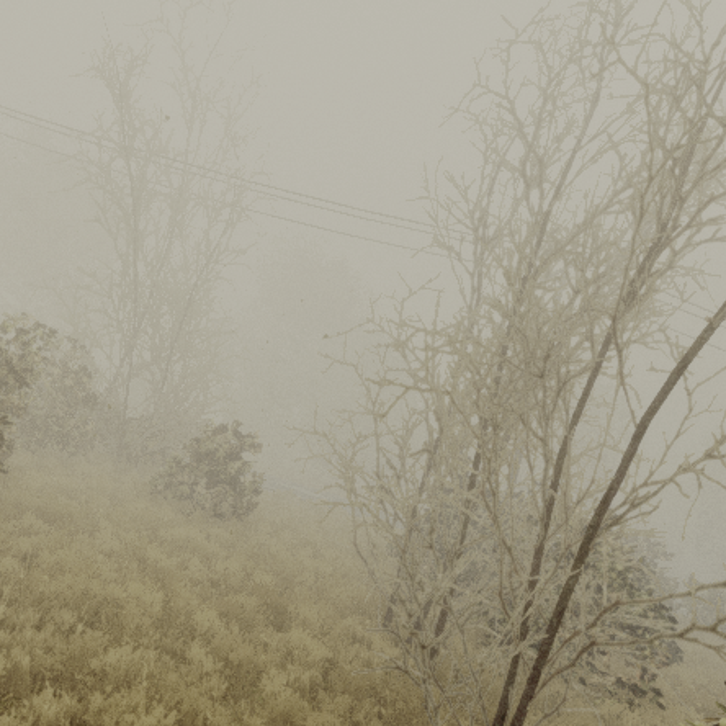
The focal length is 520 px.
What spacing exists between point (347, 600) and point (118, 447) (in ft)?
37.1

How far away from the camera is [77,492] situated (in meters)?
11.6

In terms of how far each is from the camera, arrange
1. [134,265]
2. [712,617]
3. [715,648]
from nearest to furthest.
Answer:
1. [715,648]
2. [134,265]
3. [712,617]

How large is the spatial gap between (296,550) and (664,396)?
33.1 ft

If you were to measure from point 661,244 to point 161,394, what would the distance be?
16052mm

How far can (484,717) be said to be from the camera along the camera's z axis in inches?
217

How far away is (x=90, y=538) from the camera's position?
28.6 ft

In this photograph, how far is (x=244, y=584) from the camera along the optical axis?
958 centimetres

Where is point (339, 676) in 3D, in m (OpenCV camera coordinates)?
(-0.38, 4.29, 7.16)

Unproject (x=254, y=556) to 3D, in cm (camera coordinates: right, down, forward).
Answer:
(-240, 416, 1099)

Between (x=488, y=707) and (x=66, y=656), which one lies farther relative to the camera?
(x=488, y=707)

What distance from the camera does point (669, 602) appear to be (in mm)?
21548

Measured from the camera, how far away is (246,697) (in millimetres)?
5994

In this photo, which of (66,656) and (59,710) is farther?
(66,656)

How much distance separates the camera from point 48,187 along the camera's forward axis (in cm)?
3371

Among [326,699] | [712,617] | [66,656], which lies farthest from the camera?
[712,617]

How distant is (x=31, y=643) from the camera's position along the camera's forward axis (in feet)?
16.5

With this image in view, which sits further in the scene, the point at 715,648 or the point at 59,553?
the point at 59,553

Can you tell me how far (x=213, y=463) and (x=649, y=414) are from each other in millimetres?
11653

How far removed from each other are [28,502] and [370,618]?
679cm
